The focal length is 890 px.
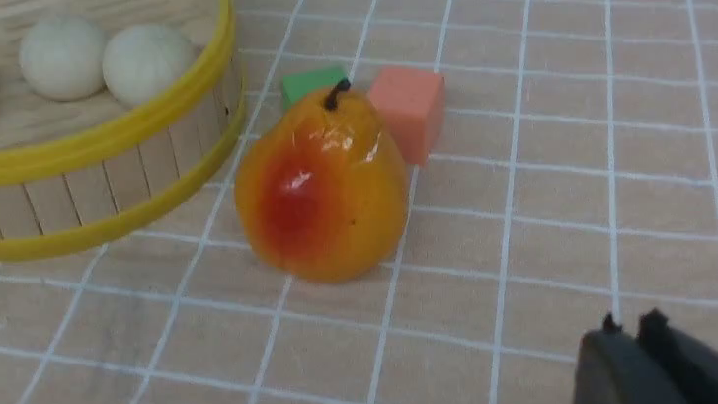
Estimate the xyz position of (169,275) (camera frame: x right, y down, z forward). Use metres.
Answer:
(-0.091, 0.035, 0.425)

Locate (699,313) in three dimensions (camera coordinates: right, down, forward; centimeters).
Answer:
(14.7, 4.8, 41.2)

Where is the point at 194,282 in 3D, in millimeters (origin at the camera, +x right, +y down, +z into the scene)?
(-78, 39, 420)

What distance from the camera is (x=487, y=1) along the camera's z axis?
23.21 inches

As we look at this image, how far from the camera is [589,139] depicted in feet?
1.621

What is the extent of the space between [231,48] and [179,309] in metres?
0.143

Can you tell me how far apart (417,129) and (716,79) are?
0.608 ft

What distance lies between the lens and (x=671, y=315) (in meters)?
0.411

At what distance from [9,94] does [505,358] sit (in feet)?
0.989

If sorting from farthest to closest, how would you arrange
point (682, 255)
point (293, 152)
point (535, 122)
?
point (535, 122) → point (682, 255) → point (293, 152)

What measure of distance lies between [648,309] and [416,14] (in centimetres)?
25.3

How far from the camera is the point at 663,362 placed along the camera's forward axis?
0.112 metres

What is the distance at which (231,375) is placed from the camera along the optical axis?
386mm

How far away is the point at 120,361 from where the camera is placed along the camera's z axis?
390mm

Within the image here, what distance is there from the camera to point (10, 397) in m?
0.375

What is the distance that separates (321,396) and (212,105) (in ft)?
0.536

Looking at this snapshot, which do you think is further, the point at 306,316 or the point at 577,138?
the point at 577,138

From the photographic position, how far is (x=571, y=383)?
1.263ft

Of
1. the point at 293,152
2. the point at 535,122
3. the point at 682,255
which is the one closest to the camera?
the point at 293,152

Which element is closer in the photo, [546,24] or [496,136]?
[496,136]

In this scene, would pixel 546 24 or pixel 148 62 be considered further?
pixel 546 24

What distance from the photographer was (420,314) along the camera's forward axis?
409 mm

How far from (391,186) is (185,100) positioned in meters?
0.113
